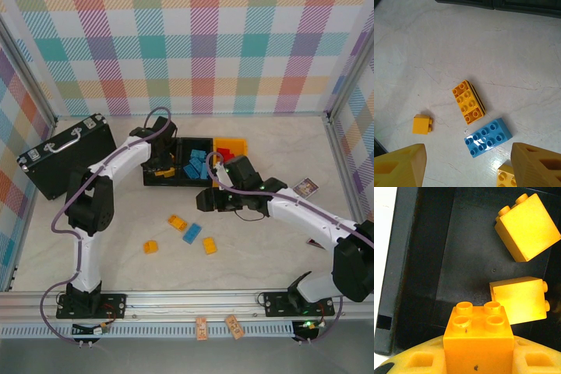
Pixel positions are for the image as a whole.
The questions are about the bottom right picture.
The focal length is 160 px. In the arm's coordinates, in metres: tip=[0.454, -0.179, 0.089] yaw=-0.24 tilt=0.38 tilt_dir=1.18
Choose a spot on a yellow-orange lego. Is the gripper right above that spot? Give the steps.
Yellow-orange lego: at (477, 343)
Where the gripper would land: (479, 345)
Gap right in the image ≈ -0.003 m
Gap up in the image ≈ 0.011 m
Image right, in the arm's axes = (cos(yaw), sin(yaw)) = (cos(-0.24), sin(-0.24)) = (0.971, -0.238)
Image up, in the arm's axes = (-sin(yaw), cos(yaw)) = (0.238, 0.971)
Move = gap right * image right + gap up * image up = -0.003 * (0.971, -0.238) + 0.011 * (0.238, 0.971) = (0.000, 0.011) m
New position = tip + move = (0.454, -0.179) + (0.000, 0.011) = (0.454, -0.168) m
Distance to move = sqrt(0.000^2 + 0.011^2) = 0.011 m
Lined up (within 0.02 m)? 0.011 < 0.02, so yes
